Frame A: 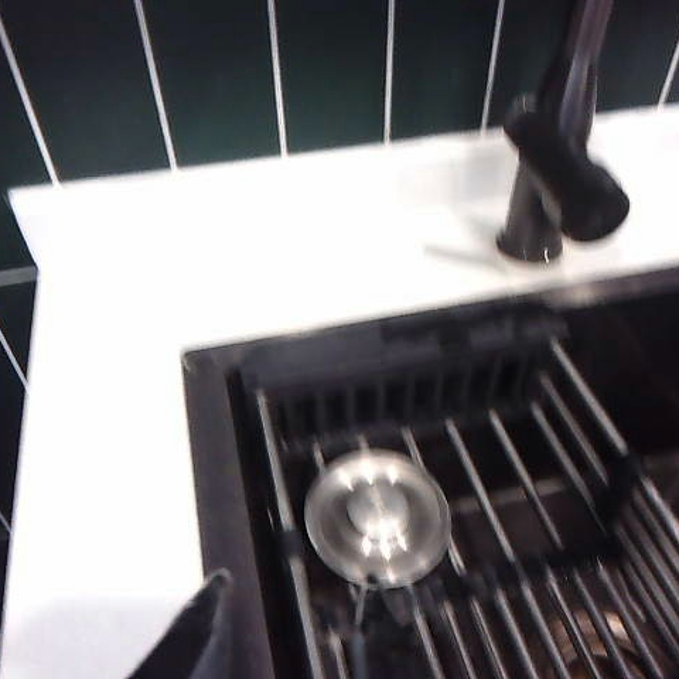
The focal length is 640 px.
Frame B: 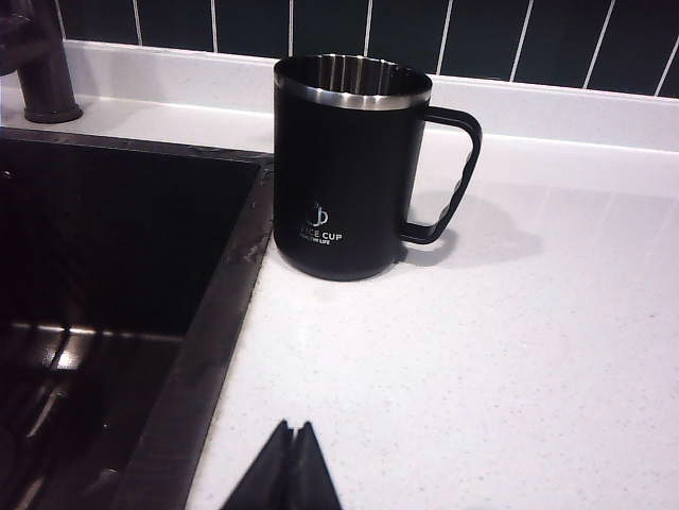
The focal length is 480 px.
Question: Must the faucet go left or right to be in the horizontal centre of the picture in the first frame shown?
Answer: left

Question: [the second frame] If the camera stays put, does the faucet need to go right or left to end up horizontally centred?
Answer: right

